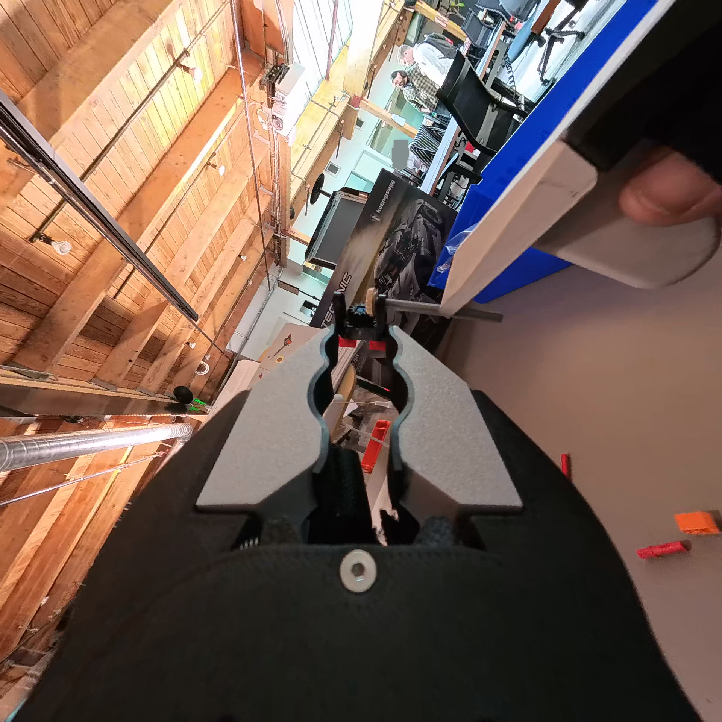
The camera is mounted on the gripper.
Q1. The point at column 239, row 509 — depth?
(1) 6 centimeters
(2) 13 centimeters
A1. 1

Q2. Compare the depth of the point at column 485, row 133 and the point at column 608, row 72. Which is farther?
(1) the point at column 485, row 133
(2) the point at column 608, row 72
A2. 1

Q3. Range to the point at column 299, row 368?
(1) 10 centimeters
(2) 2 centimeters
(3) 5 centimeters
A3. 1

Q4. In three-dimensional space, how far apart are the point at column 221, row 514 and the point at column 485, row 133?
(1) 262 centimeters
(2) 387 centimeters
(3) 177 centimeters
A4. 1

